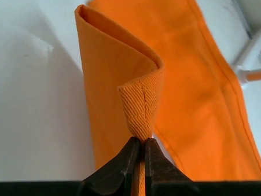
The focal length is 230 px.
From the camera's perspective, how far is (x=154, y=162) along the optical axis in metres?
0.096

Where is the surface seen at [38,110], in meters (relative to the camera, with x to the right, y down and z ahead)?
(-0.125, 0.018, 0.322)

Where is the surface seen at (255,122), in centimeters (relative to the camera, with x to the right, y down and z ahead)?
(31.4, 6.0, 53.7)

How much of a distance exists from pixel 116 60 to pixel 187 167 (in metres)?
0.297

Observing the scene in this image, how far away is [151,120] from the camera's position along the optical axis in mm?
148

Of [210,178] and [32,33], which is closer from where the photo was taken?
[32,33]

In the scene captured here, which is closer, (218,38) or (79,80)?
(79,80)

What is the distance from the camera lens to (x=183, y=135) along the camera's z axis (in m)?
0.413

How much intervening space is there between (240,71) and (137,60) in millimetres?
380

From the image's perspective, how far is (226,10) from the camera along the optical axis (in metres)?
0.519

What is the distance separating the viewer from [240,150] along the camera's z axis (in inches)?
19.05

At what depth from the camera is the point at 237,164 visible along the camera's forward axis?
47.1 centimetres

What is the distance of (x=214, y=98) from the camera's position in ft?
1.448

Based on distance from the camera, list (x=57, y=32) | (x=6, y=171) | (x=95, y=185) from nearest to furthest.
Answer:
1. (x=95, y=185)
2. (x=6, y=171)
3. (x=57, y=32)

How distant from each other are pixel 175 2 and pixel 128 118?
37.6 cm

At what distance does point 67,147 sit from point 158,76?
0.227m

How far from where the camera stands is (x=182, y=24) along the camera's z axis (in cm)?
45.0

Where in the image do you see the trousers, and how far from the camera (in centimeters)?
[140, 111], 14.2 centimeters
